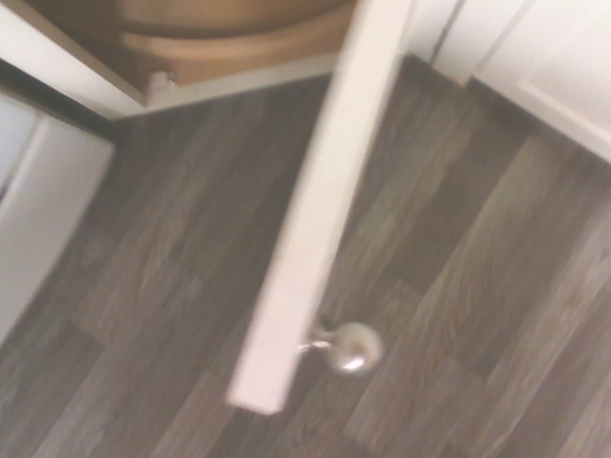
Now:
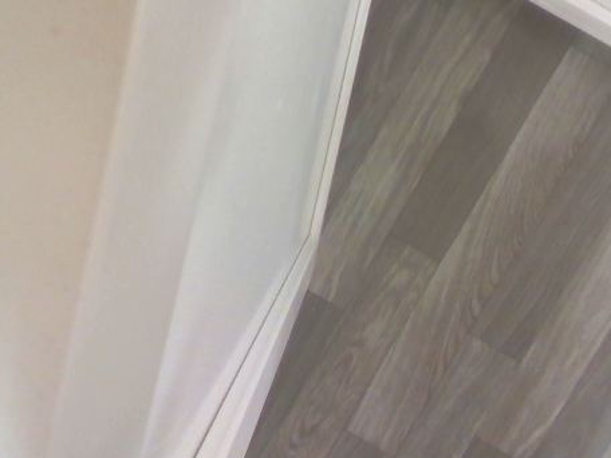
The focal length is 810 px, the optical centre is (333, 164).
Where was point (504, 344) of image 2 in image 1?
[474, 365]
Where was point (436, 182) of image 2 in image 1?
[425, 230]
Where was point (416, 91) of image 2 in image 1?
[413, 159]
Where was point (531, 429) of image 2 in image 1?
[493, 438]
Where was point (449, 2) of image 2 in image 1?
[441, 93]
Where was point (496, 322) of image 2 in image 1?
[468, 346]
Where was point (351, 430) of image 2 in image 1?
[345, 432]
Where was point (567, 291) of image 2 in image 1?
[525, 323]
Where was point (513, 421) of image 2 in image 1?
[479, 430]
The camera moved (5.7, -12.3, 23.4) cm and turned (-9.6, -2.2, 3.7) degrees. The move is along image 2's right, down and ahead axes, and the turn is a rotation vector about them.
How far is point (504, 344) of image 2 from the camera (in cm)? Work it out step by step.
Same point in image 1: (474, 365)
Lens distortion: small
Corrected for the turn = (474, 365) rotated by (9.6, 2.2, -3.7) degrees = (510, 216)
Shift in y = 216 - 344 = -128 px
Pixels from centre = 216 - 164 = 52 px
Depth = (focal length · move down - pixels from centre · move ahead) / shift = (810 · (-12.3) - 52 · 23.4) / (-128) = (-9963 - 1216.8) / (-128) = -11179.8 / (-128) = 87.3 cm
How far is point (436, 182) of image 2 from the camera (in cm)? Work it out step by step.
Same point in image 1: (425, 230)
Lens distortion: small
Corrected for the turn = (425, 230) rotated by (9.6, 2.2, -3.7) degrees = (457, 87)
Shift in y = 87 - 182 = -95 px
Pixels from centre = 87 - 164 = -77 px
Depth = (focal length · move down - pixels from centre · move ahead) / shift = (810 · (-12.3) - (-77) · 23.4) / (-95) = (-9963 - (-1801.8)) / (-95) = -8161.2 / (-95) = 85.9 cm
